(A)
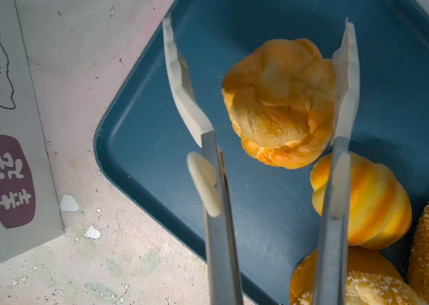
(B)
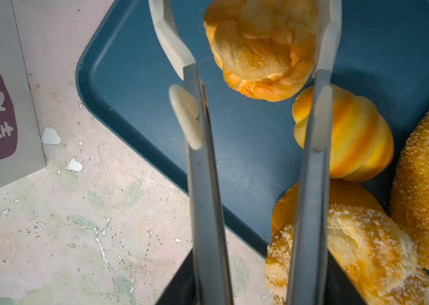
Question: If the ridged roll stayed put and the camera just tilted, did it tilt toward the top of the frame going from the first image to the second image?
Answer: no

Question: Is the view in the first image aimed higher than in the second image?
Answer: yes

